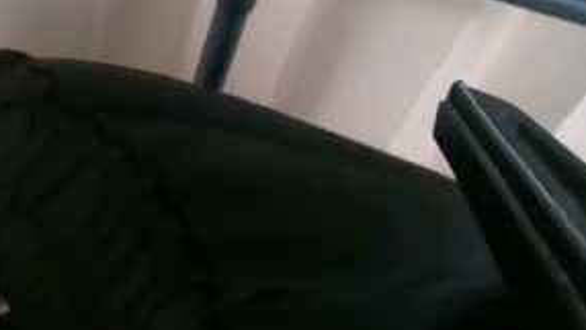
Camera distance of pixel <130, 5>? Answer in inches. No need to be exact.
Its depth is about 26 in.
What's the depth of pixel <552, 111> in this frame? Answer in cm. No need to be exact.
Close to 74 cm.
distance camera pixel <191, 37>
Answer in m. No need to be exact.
Approximately 0.67 m.
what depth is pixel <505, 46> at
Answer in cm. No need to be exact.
That's 69 cm.
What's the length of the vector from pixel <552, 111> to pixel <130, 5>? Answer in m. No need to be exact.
Straight line: 0.44 m.
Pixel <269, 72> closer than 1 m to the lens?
Yes.
